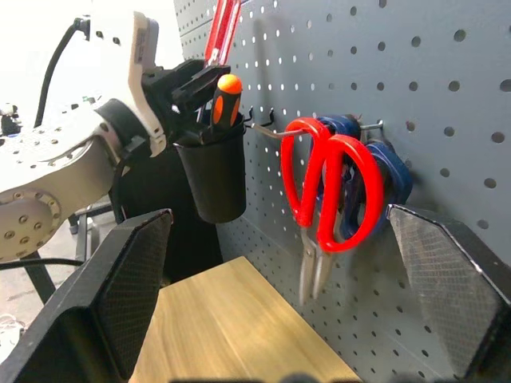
For the red scissors to get to the black plastic cup, it must be dragged across the image to the left.
Seen from the camera, the offset of the black plastic cup at <213, 167> from the screwdriver at <227, 93> is 18 mm left, 57 mm down and 52 mm forward.
toward the black plastic cup, the camera-relative depth direction for the red scissors: farther
